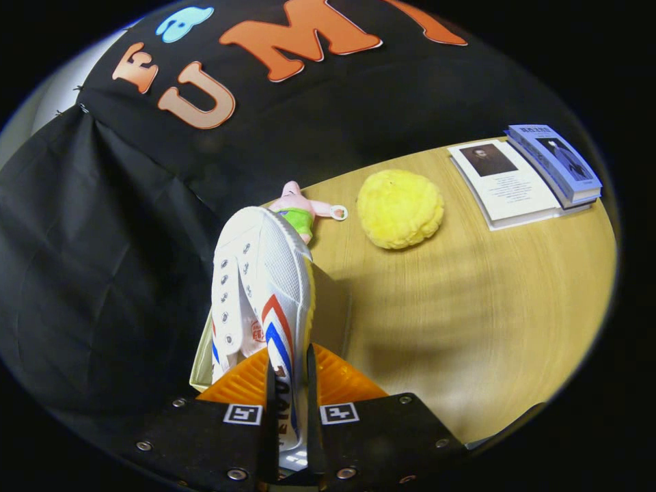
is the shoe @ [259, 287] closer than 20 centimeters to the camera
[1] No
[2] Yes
[2]

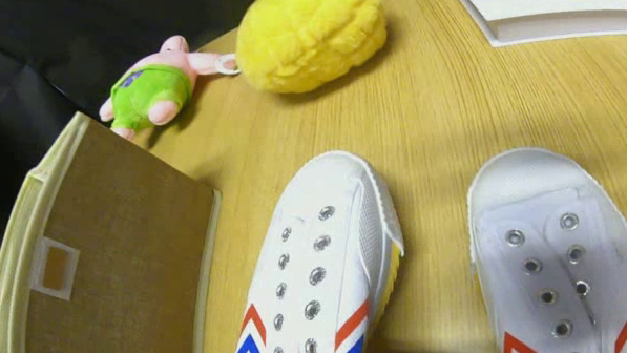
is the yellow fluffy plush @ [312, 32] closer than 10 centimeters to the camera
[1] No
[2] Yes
[1]

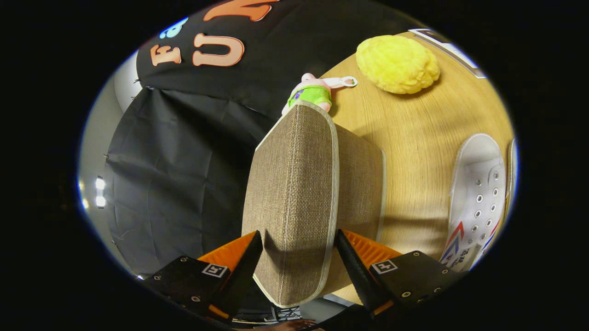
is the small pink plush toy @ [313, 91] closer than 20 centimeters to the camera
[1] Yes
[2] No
[2]

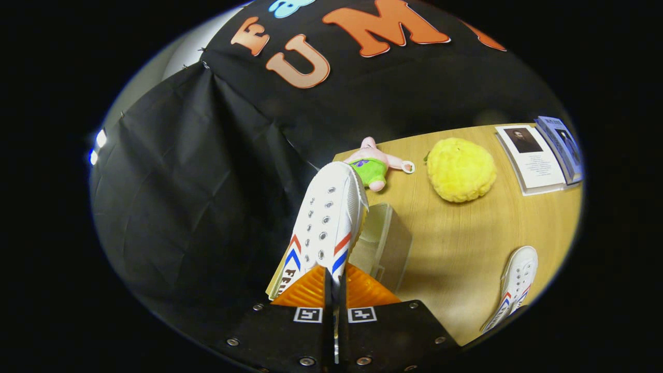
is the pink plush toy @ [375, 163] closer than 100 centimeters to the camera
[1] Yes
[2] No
[1]

